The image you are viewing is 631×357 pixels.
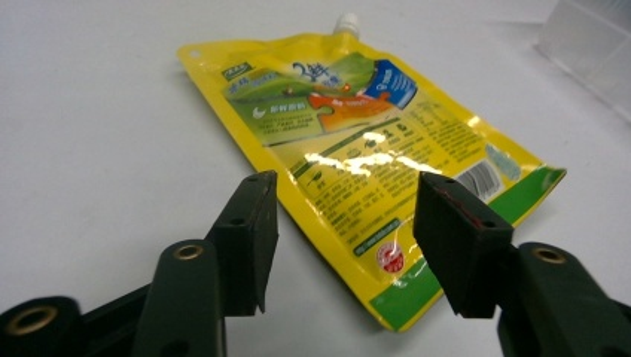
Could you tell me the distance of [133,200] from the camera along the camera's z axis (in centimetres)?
14.9

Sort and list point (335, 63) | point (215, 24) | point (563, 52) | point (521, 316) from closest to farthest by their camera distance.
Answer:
point (521, 316) → point (335, 63) → point (215, 24) → point (563, 52)

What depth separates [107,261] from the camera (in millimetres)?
129

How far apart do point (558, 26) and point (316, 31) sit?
0.249 m

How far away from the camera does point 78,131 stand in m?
0.167

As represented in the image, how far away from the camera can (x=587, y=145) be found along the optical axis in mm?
252

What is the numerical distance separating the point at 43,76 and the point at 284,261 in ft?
0.589

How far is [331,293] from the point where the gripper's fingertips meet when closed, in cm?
4.9

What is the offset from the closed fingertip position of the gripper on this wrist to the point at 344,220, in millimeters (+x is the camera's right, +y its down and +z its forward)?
(4, 12, 36)

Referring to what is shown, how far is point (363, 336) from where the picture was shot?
0.130 meters

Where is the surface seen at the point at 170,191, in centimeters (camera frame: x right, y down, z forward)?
(-7.0, 0.6, 15.5)

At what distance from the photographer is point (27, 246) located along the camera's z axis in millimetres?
127

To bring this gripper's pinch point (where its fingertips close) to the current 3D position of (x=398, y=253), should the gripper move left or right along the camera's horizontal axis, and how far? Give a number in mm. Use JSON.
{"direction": "right", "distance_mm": 27}

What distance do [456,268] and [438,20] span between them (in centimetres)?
35.3

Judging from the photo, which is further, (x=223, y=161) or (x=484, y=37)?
(x=484, y=37)

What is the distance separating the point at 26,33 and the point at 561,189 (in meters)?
0.365

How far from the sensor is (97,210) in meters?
0.142

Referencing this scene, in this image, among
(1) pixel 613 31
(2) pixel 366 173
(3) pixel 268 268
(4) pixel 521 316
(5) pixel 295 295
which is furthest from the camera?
(1) pixel 613 31

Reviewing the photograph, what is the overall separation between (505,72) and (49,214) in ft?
1.175

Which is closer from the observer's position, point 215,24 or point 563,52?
point 215,24

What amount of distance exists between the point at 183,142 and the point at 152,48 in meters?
0.095

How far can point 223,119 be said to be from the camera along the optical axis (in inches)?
7.14

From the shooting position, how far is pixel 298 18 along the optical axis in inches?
11.51

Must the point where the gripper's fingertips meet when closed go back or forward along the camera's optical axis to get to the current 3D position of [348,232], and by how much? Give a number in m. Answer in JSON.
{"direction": "forward", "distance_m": 0.033}

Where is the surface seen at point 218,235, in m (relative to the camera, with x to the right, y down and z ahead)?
(-0.022, 0.013, 0.072)

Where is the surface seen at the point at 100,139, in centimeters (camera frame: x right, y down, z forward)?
(-11.2, -2.1, 16.7)

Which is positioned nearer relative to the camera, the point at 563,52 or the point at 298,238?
the point at 298,238
